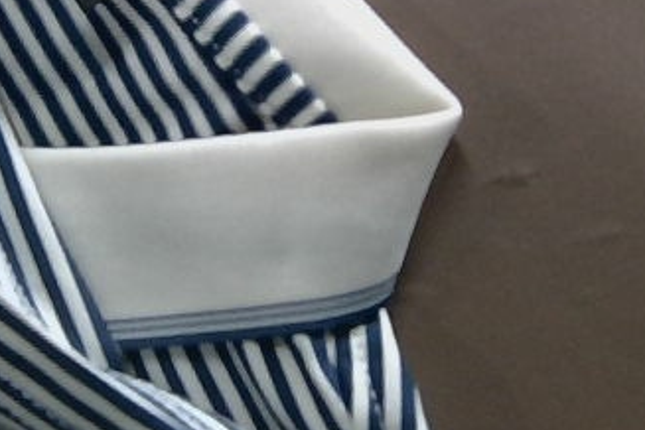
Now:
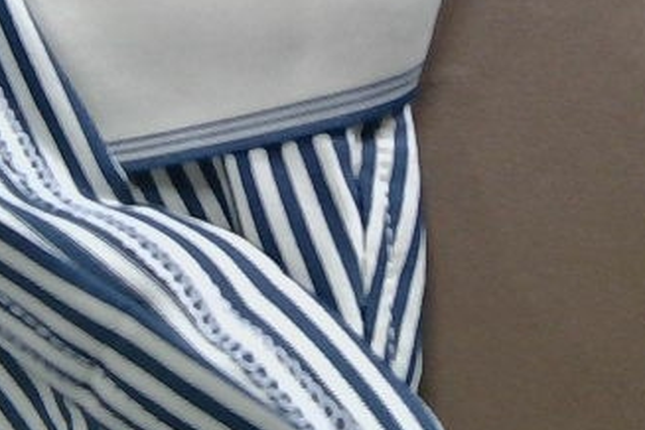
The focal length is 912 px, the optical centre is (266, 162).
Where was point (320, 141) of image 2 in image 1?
[300, 338]
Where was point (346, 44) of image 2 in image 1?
[325, 256]
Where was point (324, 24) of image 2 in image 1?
[306, 237]
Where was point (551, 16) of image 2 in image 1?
[515, 241]
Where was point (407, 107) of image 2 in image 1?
[381, 314]
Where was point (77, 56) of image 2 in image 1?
[78, 240]
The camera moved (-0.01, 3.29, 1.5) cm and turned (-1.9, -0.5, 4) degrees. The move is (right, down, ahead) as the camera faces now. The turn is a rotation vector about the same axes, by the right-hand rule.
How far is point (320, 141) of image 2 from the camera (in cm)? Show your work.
In image 1: (300, 338)
Lens distortion: small
Without the rotation = (300, 338) rotated by (1.9, 0.5, -4) degrees = (319, 304)
Disparity in y = 304 - 141 = 163 px
Pixels from centre = 304 - 162 = 142 px
Depth = (focal length · move down - pixels from centre · move ahead) / disparity = (912 · 3.29 - 142 · 1.5) / 163 = (3000.48 - 213) / 163 = 2787.48 / 163 = 17.1 cm
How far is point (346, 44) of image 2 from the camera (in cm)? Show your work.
In image 1: (325, 256)
Lens distortion: small
Without the rotation = (325, 256) rotated by (1.9, 0.5, -4) degrees = (338, 221)
Disparity in y = 221 - 44 = 177 px
Pixels from centre = 221 - 162 = 59 px
Depth = (focal length · move down - pixels from centre · move ahead) / disparity = (912 · 3.29 - 59 · 1.5) / 177 = (3000.48 - 88.5) / 177 = 2911.98 / 177 = 16.5 cm
